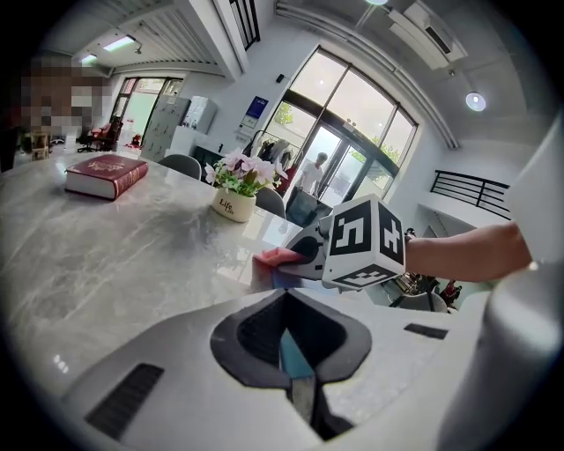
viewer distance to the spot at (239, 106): 216.0 centimetres
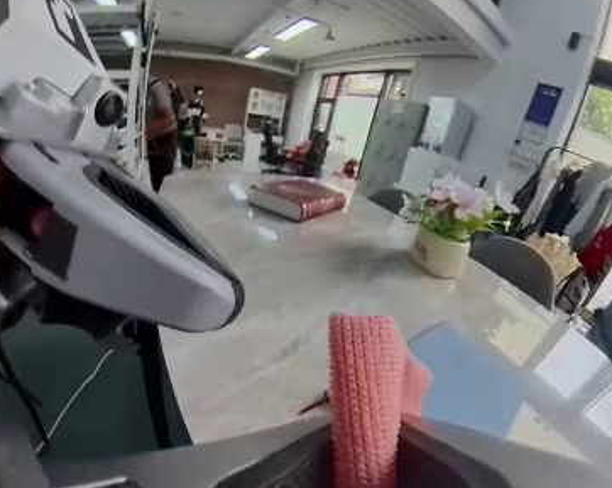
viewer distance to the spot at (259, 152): 605.4 centimetres
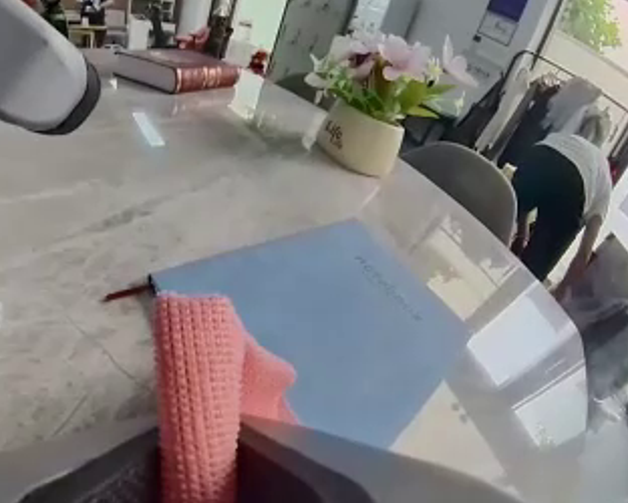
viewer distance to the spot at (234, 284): 18.0 centimetres
